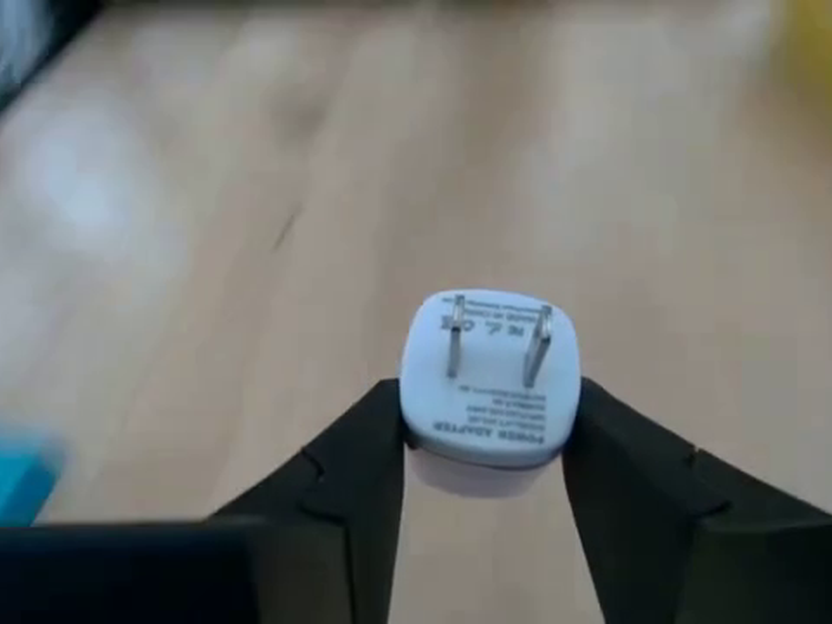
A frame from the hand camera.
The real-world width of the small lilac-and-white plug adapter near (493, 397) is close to 2.9 cm.
